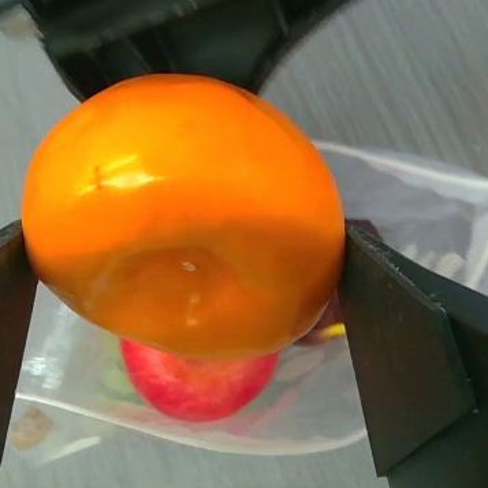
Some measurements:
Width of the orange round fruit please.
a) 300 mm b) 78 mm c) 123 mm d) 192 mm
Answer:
b) 78 mm
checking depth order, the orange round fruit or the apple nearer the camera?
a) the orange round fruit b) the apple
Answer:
a) the orange round fruit
